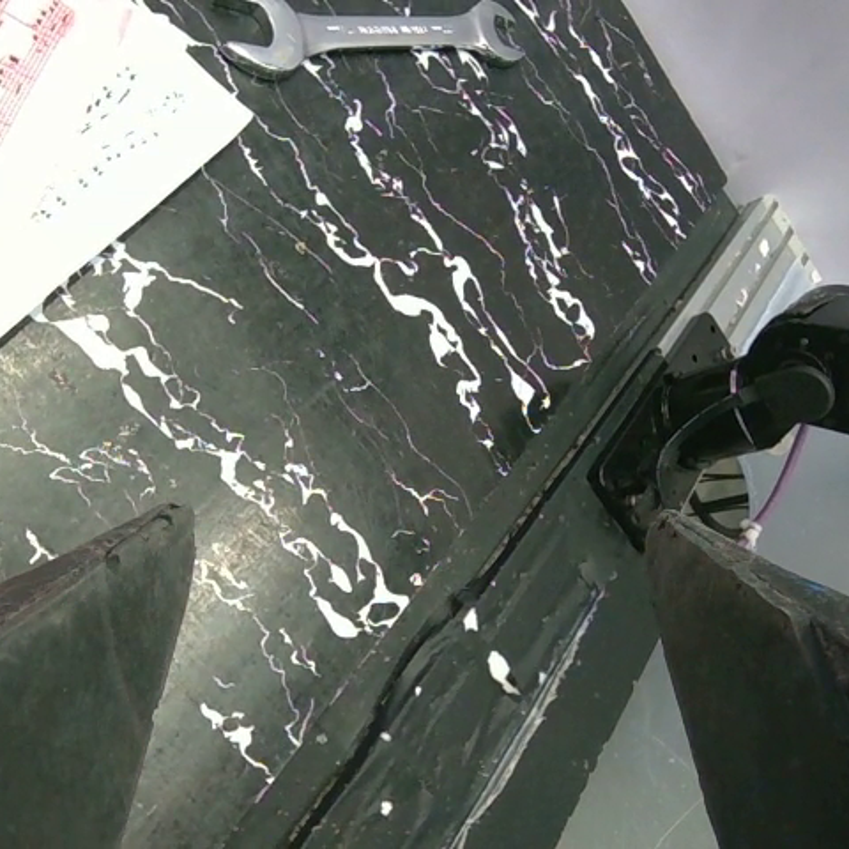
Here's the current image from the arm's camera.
- Determine how far the end effector tips are from the silver wrench.
- roughly 34.2 centimeters
